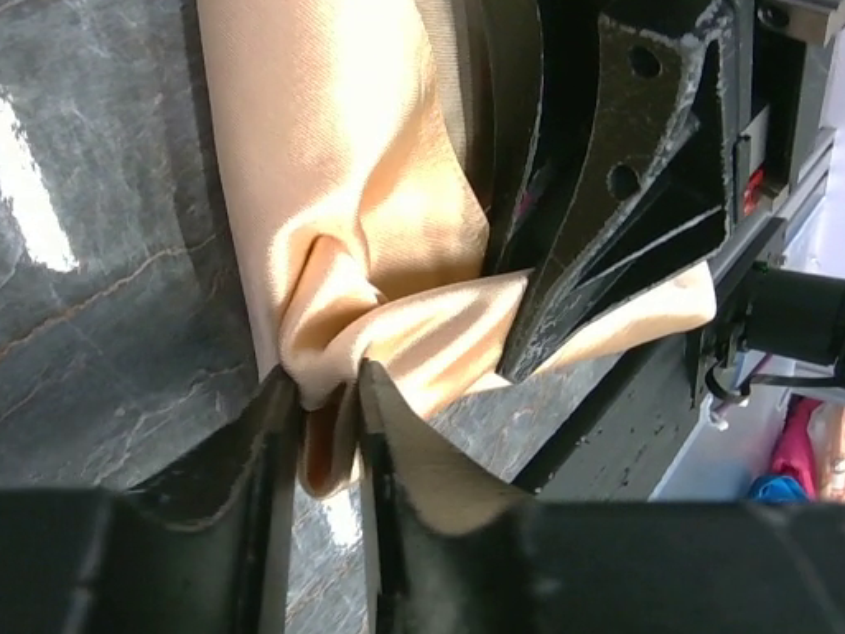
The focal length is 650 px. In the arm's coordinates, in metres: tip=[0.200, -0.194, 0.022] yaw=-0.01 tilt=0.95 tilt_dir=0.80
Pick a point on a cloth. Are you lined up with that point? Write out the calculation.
Cloth: at (345, 60)
Where the gripper would land, going straight down: (326, 378)
Offset right in the image ~ 0.006 m
Offset up in the image ~ 0.070 m
Image right, in the arm's axes = (cos(yaw), sin(yaw)) = (cos(-0.01), sin(-0.01)) = (1.000, -0.010)
Image up, in the arm's axes = (-sin(yaw), cos(yaw)) = (0.010, 1.000)
Move = offset right * image right + offset up * image up = 0.006 * (1.000, -0.010) + 0.070 * (0.010, 1.000) = (0.007, 0.070) m
New position = tip + move = (0.200, -0.194) + (0.007, 0.070) = (0.207, -0.124) m
Distance to move = sqrt(0.007**2 + 0.070**2) = 0.070 m
Lined up (within 0.02 m)? 0.070 >= 0.02, so no
